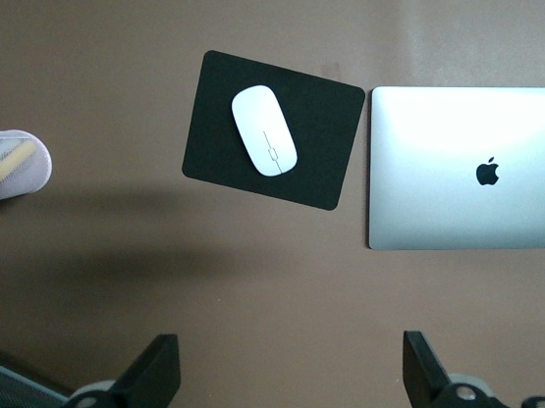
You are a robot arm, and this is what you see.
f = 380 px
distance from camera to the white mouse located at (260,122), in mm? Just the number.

462

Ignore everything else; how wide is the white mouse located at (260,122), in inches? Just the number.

2.2

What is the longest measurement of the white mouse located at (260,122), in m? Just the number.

0.111

